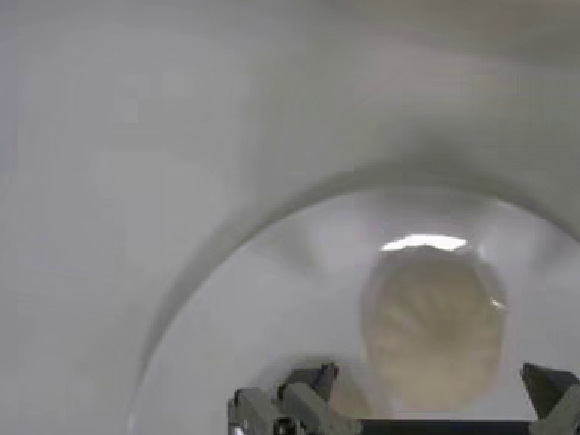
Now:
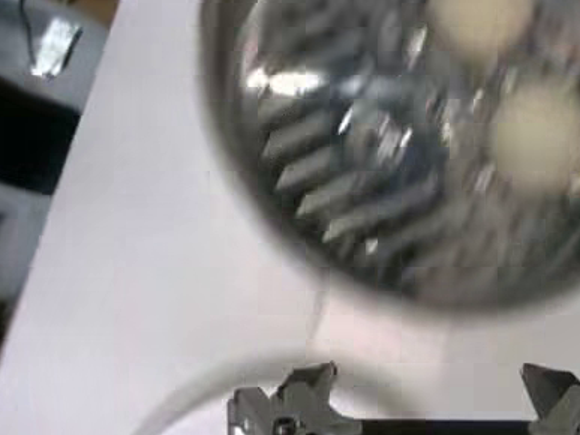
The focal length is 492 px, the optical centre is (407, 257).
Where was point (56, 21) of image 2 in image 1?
out of view
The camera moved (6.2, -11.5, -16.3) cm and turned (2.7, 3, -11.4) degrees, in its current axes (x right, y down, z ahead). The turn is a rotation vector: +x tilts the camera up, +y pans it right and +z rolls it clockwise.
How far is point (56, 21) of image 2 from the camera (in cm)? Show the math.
In image 1: out of view, so can't triangulate
Depth by eye ≈ 91.6 cm
